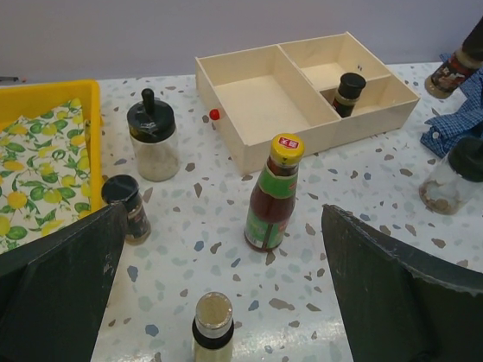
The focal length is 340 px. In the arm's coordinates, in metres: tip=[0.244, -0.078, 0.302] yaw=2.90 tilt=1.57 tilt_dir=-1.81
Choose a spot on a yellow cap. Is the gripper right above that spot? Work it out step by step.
Yellow cap: at (287, 146)
Where the gripper would land: (218, 313)
Gap right in the picture ≈ 0.059 m
Gap up in the picture ≈ 0.140 m
Picture right, in the arm's axes = (cos(yaw), sin(yaw)) = (cos(2.90), sin(2.90)) = (-0.971, 0.239)
Picture up, in the arm's axes = (-sin(yaw), cos(yaw)) = (-0.239, -0.971)
Move = gap right × picture right + gap up × picture up = 0.059 × (-0.971, 0.239) + 0.140 × (-0.239, -0.971) = (-0.091, -0.122) m
Target = tip + move = (0.244, -0.078) + (-0.091, -0.122) = (0.153, -0.200) m
Distance to move = √((-0.091)² + (-0.122)²) = 0.152 m
Lined up (within 0.02 m)? 0.152 ≥ 0.02, so no
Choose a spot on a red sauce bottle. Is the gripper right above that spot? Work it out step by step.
Red sauce bottle: at (274, 193)
Where the gripper would land: (218, 313)
Gap right in the picture ≈ 0.053 m
Gap up in the picture ≈ 0.126 m
Picture right, in the arm's axes = (cos(yaw), sin(yaw)) = (cos(2.90), sin(2.90)) = (-0.971, 0.239)
Picture up, in the arm's axes = (-sin(yaw), cos(yaw)) = (-0.239, -0.971)
Move = gap right × picture right + gap up × picture up = 0.053 × (-0.971, 0.239) + 0.126 × (-0.239, -0.971) = (-0.082, -0.110) m
Target = tip + move = (0.244, -0.078) + (-0.082, -0.110) = (0.162, -0.188) m
Distance to move = √((-0.082)² + (-0.110)²) = 0.137 m
Lined up (within 0.02 m)? 0.137 ≥ 0.02, so no
